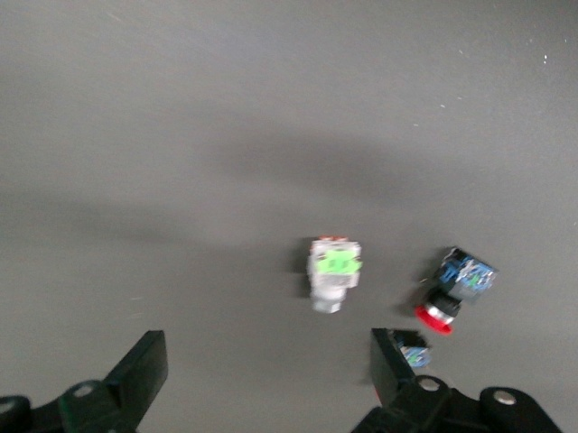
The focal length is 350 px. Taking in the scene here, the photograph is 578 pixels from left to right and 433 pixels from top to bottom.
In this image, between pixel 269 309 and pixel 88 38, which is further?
pixel 269 309

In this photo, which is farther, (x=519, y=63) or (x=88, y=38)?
(x=519, y=63)

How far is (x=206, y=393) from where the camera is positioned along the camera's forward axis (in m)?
0.371

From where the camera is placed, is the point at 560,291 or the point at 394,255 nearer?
the point at 394,255

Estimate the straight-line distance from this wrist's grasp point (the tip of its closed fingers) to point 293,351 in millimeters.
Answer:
210

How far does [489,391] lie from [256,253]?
22.6cm

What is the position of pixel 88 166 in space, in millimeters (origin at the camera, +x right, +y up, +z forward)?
(-154, 41, 263)

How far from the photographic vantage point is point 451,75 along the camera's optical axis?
0.267m

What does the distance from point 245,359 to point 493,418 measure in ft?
0.982

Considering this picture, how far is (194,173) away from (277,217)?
0.076 meters

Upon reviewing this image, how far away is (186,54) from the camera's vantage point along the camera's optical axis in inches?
9.48

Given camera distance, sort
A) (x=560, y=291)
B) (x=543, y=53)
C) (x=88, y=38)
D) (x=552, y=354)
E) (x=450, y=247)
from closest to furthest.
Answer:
(x=88, y=38) < (x=543, y=53) < (x=450, y=247) < (x=560, y=291) < (x=552, y=354)

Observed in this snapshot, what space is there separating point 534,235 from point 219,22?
33.6 centimetres

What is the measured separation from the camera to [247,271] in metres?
0.315

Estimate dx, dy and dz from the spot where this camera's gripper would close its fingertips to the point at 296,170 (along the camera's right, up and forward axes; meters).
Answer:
(0.014, 0.103, 0.119)

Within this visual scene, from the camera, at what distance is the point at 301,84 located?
0.257 m

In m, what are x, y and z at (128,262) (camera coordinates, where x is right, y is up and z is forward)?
(-0.139, -0.036, 0.298)

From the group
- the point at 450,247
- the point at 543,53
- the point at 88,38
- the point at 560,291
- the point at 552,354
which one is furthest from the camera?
the point at 552,354

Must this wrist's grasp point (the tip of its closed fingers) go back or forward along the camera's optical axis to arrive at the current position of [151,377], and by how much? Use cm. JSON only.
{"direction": "back", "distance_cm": 2.9}

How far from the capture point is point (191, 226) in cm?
29.2

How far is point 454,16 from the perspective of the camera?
0.251m

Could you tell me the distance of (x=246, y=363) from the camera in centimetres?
35.9

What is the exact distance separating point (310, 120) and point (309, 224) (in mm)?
87

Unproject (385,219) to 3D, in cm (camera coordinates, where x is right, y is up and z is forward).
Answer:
(8.3, 0.1, 31.0)

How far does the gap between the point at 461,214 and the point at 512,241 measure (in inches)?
2.65

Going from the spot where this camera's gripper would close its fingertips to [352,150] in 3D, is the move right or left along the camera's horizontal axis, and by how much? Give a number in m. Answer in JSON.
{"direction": "right", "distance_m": 0.059}

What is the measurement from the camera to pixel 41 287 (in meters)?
0.299
